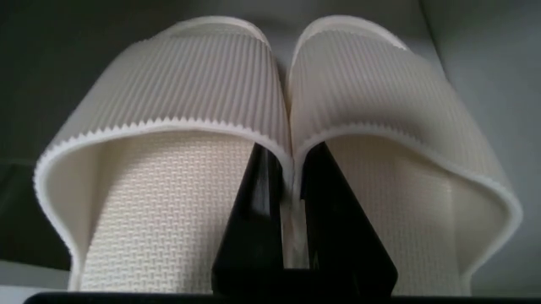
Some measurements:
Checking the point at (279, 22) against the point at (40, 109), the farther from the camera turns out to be the point at (279, 22).
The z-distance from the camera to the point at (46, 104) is 209 millimetres.
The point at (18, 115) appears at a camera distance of 203 millimetres.
